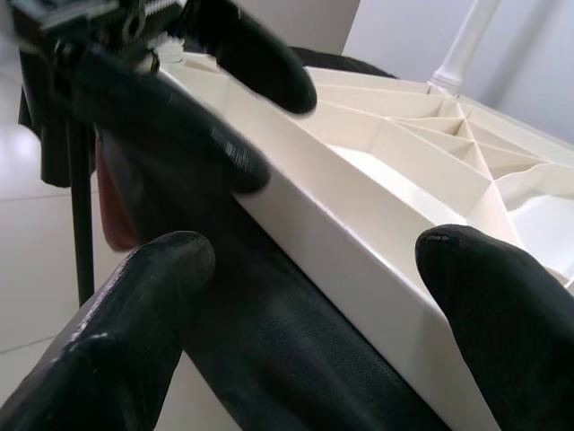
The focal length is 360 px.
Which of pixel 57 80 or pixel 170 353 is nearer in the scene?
pixel 170 353

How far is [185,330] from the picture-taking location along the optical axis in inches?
3.29

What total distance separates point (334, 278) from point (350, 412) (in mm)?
44

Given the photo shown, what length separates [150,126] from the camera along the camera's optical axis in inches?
4.10

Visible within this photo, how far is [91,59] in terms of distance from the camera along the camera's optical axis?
0.100 meters

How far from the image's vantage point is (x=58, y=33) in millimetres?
98

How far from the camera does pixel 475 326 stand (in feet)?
0.246

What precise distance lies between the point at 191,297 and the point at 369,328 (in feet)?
0.223

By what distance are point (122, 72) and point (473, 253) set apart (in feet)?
0.336

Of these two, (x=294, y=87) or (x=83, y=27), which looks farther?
(x=294, y=87)

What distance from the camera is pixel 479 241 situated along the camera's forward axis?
80 millimetres

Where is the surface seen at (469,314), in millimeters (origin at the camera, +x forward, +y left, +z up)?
(77, -39, -22)

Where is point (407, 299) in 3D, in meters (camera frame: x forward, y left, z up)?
(0.107, -0.036, -0.026)

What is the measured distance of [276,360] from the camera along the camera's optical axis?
5.39 inches

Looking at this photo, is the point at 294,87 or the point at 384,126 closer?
the point at 294,87

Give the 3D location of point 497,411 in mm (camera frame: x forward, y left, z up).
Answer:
(69, -40, -38)

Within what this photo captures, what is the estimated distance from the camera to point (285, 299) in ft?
0.476

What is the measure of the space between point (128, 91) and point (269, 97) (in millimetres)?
86

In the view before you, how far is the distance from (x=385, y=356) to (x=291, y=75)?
0.126 meters

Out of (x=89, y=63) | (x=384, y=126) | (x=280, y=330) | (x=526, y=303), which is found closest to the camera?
(x=526, y=303)

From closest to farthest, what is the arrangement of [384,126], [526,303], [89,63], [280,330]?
[526,303] → [89,63] → [280,330] → [384,126]

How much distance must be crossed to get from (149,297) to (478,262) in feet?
0.216

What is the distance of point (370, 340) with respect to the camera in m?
0.130
